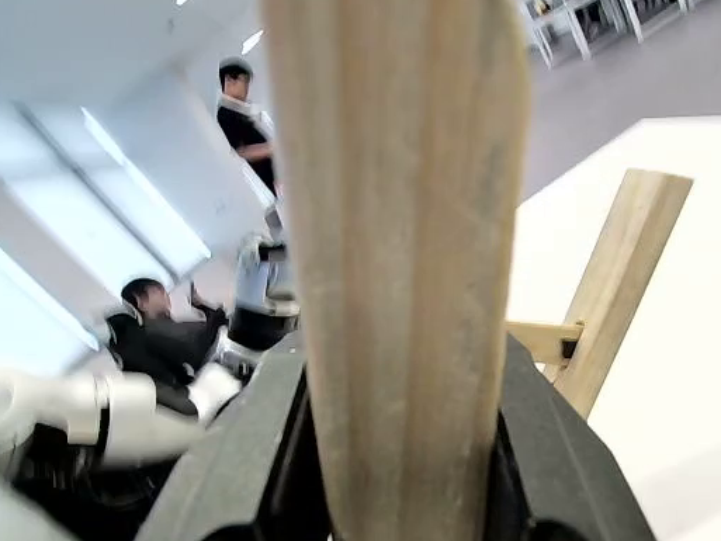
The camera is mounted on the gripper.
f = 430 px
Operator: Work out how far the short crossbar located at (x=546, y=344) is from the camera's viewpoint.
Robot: The camera is 0.173m from the short crossbar located at (x=546, y=344).
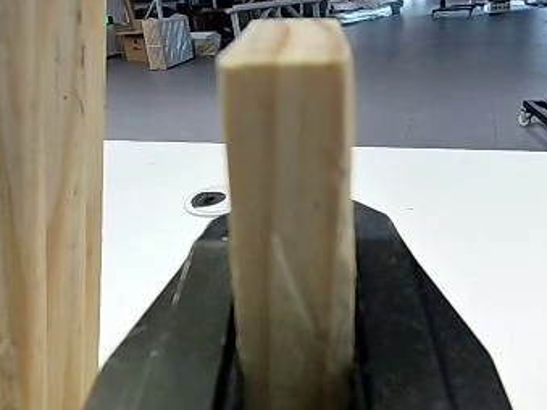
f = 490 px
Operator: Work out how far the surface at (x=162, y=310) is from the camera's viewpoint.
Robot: The camera is 0.064m from the surface at (x=162, y=310).
